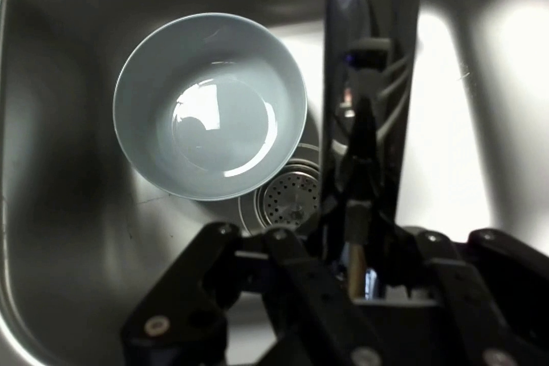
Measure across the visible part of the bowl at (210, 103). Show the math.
Real size ≈ 18.2 cm
Edge pixels: (129, 160), (289, 53)
Size in pixels = √((289 - 129)² + (160 - 53)²) = 192 px
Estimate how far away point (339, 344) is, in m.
0.072
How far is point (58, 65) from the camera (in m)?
0.338
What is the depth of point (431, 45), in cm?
40.3
